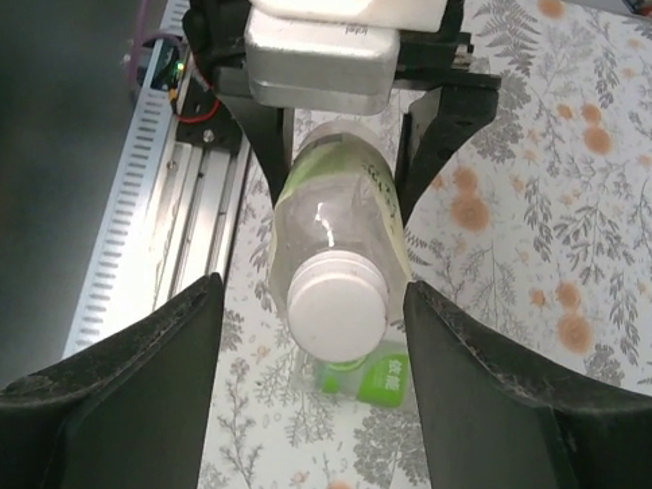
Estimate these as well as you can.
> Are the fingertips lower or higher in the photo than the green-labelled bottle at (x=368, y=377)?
Higher
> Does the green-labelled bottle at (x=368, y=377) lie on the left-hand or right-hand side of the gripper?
Right
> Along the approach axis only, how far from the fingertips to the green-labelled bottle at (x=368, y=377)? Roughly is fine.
5 inches
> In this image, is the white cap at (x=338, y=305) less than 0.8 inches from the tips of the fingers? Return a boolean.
True
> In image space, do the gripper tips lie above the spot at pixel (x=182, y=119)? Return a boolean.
False
